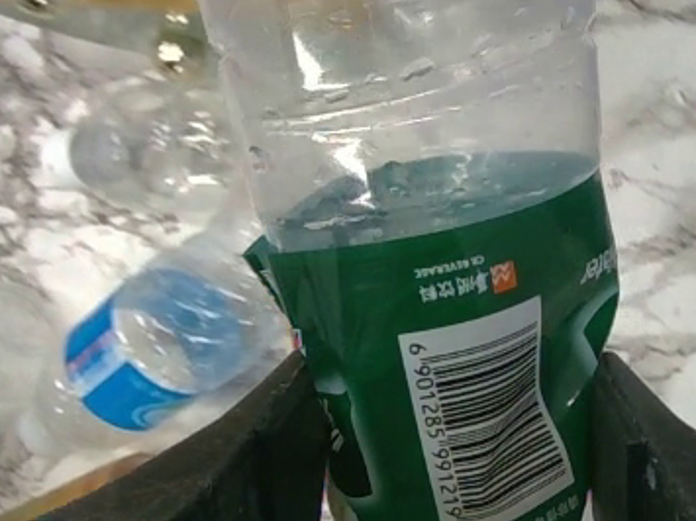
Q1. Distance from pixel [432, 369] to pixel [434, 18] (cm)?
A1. 5.4cm

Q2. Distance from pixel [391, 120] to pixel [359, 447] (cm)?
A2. 4.9cm

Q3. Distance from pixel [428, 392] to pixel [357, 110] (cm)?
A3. 4.4cm

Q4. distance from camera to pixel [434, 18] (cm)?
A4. 12.9cm

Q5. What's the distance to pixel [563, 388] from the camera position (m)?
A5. 0.124m

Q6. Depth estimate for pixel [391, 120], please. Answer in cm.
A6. 12.9cm

